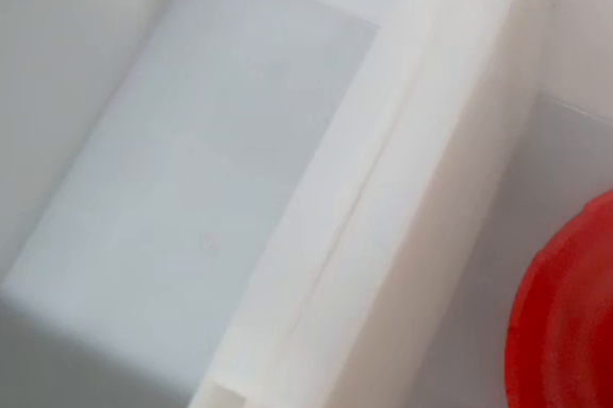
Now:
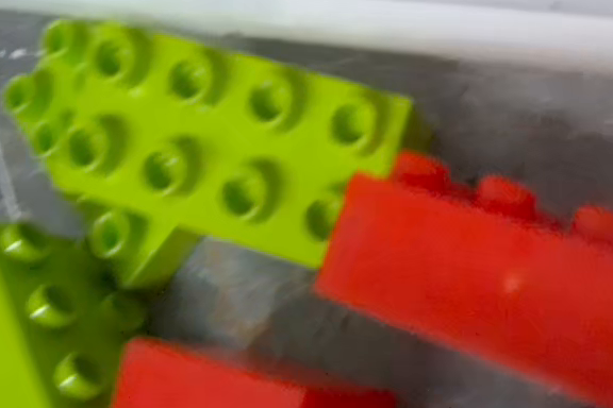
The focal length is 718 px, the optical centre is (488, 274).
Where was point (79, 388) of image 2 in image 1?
out of view
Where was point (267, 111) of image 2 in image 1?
out of view
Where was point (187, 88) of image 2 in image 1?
out of view
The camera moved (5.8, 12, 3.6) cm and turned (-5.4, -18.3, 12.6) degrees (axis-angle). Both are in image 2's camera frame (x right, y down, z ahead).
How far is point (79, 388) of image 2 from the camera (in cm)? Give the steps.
In image 1: out of view, so can't triangulate
Depth by eye ≈ 13.5 cm
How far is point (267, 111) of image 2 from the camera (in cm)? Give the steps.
In image 1: out of view, so can't triangulate
Depth by eye ≈ 12.9 cm
